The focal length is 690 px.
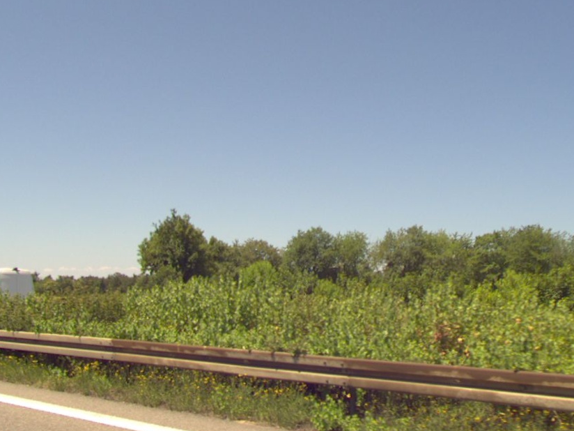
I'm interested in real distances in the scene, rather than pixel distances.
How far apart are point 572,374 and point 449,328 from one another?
2.03 m

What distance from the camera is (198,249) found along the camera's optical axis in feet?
234

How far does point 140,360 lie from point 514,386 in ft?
16.5

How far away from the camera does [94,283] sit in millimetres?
12485

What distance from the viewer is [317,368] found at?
7309 millimetres

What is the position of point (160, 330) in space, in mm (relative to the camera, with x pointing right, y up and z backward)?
(-2020, -1774, -10915)

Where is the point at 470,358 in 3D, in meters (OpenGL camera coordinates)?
(1.84, -1.39, -6.97)

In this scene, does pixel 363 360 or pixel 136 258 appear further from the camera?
pixel 136 258

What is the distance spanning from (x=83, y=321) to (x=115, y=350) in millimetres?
2782

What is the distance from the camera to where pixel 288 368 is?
24.9 ft

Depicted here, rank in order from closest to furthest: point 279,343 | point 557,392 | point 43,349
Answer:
1. point 557,392
2. point 279,343
3. point 43,349

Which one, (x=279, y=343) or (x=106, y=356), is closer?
(x=279, y=343)

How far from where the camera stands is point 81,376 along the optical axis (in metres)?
11.7

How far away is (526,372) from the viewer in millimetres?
5938

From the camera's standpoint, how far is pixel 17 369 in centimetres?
1088

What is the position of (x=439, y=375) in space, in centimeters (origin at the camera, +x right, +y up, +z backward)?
(142, -144, -641)

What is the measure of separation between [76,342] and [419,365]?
554 centimetres

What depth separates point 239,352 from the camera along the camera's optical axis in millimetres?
8012

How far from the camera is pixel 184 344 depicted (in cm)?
937

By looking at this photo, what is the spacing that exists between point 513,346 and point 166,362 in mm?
4428

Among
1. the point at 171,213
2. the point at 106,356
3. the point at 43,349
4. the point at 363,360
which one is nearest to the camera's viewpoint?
the point at 363,360

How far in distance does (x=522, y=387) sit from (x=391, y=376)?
1289 millimetres

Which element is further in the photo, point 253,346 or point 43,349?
point 43,349
